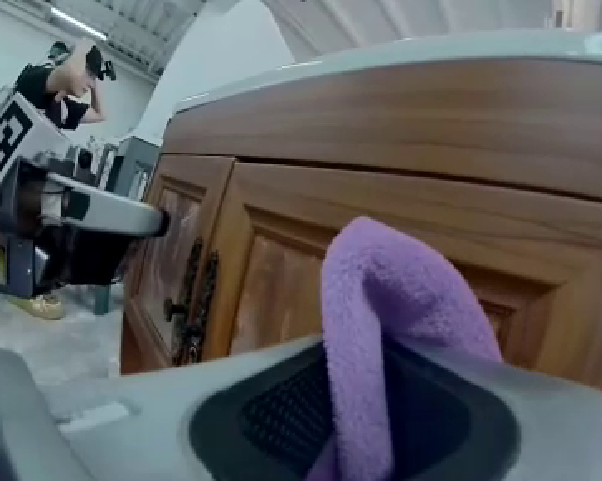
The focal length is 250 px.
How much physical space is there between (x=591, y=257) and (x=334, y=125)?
152 millimetres

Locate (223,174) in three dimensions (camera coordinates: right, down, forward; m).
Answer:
(-0.075, -0.060, 0.236)

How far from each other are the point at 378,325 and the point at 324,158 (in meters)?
0.106

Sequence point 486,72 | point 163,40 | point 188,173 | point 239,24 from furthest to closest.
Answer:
point 163,40
point 239,24
point 188,173
point 486,72

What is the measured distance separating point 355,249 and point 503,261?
5.8 centimetres

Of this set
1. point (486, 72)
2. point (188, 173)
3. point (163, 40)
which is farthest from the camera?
point (163, 40)

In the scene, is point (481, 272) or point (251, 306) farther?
point (251, 306)

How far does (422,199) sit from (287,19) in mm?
7414

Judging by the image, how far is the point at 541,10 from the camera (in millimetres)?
2157

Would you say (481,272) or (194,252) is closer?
(481,272)

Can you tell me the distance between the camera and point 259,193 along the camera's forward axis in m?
0.189

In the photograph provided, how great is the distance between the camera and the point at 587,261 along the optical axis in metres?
0.053

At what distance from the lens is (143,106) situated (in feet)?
15.133

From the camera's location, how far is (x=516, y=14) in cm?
262.4

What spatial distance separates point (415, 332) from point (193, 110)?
0.404m

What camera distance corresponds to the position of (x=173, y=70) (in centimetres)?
244.5

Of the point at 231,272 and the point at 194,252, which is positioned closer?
the point at 231,272

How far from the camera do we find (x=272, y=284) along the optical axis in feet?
0.575

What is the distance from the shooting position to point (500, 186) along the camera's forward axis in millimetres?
79

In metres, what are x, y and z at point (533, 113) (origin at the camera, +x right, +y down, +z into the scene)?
(0.098, -0.054, 0.069)

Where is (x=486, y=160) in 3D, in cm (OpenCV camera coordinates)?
(7.8, -3.4, 8.4)

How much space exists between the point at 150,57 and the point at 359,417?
6.238 meters

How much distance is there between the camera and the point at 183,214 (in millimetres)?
309
